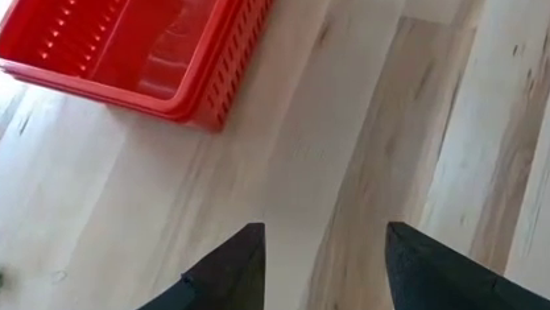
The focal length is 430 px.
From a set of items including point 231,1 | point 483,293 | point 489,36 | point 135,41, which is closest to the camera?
point 483,293

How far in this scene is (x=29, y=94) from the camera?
0.977ft

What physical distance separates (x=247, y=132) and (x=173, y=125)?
4.8cm

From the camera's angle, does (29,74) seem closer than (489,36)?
Yes

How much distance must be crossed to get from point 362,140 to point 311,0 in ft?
0.327

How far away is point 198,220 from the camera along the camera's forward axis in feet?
0.794

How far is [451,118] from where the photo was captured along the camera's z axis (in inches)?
9.02

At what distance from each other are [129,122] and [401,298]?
22.3 cm

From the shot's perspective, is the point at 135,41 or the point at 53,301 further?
the point at 135,41

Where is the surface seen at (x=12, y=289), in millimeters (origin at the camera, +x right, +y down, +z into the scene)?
(-155, 80, 254)

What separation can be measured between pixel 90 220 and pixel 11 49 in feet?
0.335

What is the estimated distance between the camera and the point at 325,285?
0.708 ft

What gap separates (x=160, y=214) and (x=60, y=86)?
86 mm

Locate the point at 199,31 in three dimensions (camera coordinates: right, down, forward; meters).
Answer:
(-0.046, -0.077, 0.270)

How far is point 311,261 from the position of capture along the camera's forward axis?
0.221 metres

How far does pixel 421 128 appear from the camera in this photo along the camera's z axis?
9.10 inches

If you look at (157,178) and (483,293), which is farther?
(157,178)

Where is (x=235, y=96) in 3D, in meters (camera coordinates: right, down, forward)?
(-0.024, -0.035, 0.262)

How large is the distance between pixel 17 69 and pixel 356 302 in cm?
20.1

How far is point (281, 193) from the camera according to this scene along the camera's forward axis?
237 mm

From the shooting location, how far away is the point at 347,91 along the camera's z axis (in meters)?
0.248

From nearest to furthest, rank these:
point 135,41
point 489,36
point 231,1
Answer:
1. point 231,1
2. point 489,36
3. point 135,41

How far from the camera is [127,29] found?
0.275 meters
